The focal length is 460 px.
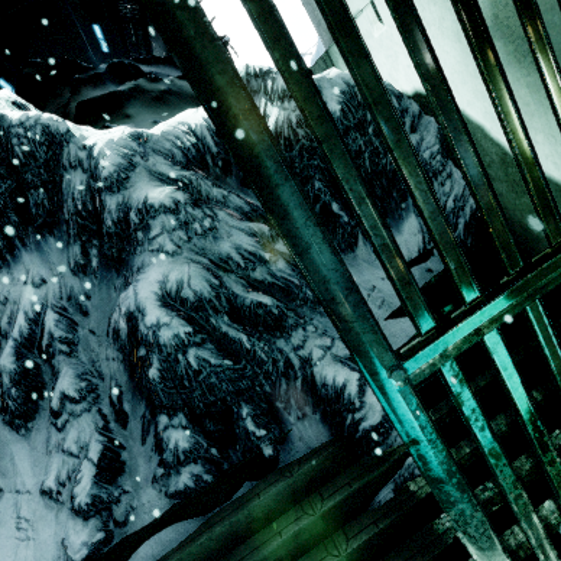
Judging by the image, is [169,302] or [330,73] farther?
[330,73]

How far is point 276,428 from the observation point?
7.88 ft

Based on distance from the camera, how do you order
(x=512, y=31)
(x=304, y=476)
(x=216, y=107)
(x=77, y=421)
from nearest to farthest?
(x=216, y=107), (x=512, y=31), (x=304, y=476), (x=77, y=421)

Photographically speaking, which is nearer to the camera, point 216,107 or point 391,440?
point 216,107

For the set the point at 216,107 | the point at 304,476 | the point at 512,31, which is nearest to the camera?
the point at 216,107

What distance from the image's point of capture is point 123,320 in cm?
239

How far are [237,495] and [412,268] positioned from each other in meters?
1.64

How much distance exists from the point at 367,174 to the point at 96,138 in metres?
1.51

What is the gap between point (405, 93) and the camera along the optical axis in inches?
114

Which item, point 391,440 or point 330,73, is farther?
point 330,73

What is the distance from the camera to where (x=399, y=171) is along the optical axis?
3.91ft

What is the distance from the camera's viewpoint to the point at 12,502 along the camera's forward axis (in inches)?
97.0

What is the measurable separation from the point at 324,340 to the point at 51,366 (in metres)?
1.53

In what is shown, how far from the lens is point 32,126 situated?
251cm

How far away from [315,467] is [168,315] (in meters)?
1.07

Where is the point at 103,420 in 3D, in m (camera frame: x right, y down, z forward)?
(-0.97, 0.77, 2.48)

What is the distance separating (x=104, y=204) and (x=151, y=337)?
78 cm

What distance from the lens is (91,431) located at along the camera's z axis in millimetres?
2436

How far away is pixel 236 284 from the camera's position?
2.36 meters

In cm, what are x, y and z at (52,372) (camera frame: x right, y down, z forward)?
(-127, 52, 256)

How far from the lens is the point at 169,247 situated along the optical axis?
233 cm

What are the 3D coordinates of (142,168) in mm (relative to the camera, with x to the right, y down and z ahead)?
(-722, -576, 2477)

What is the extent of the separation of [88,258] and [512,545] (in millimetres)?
2574
